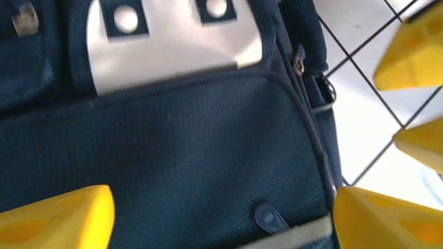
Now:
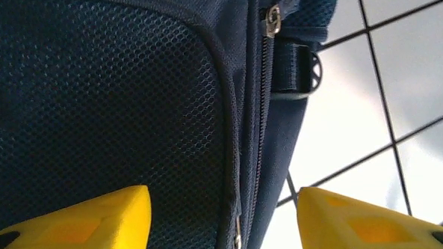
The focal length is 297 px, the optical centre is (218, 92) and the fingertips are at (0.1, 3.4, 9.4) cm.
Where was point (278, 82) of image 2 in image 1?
[312, 101]
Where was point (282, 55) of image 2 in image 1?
[308, 84]
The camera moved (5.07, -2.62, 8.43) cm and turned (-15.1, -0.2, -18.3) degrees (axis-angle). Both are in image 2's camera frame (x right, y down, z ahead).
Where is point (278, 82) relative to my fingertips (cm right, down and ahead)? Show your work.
Match in image 1: (312, 101)
Lens distortion: small
Corrected for the turn = (312, 101) rotated by (15.1, 0.2, 18.3) degrees = (319, 53)
Shift in x = 319 - 278 = 41 px
Pixels from centre = 319 - 218 = 101 px
Depth = (focal length · move right - pixels from centre · move ahead) / shift = (297 · 5.07 - 101 · 8.43) / 41 = (1505.79 - 851.43) / 41 = 654.36 / 41 = 16.0 cm
Right of the camera = (x - centre x) · depth / focal length = (278 - 218) · 16.0 / 297 = 3.2 cm
Down from the camera = (y - centre y) · depth / focal length = (82 - 92) · 16.0 / 297 = -0.5 cm
From the fingertips = (right, down, depth) - fingertips = (3.2, -0.5, 16.0) - (0.1, 3.4, 9.4) = (3.1, -3.9, 6.6) cm
Between the fingers? no
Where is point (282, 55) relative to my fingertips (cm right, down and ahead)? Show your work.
Match in image 1: (308, 84)
Lens distortion: small
Corrected for the turn = (308, 84) rotated by (15.1, 0.2, 18.3) degrees = (322, 35)
Shift in x = 322 - 282 = 40 px
Pixels from centre = 322 - 218 = 104 px
Depth = (focal length · move right - pixels from centre · move ahead) / shift = (297 · 5.07 - 104 · 8.43) / 40 = (1505.79 - 876.72) / 40 = 629.07 / 40 = 15.7 cm
Right of the camera = (x - centre x) · depth / focal length = (282 - 218) · 15.7 / 297 = 3.4 cm
Down from the camera = (y - centre y) · depth / focal length = (55 - 92) · 15.7 / 297 = -2.0 cm
From the fingertips = (right, down, depth) - fingertips = (3.4, -2.0, 15.7) - (0.1, 3.4, 9.4) = (3.3, -5.4, 6.3) cm
Between the fingers? no
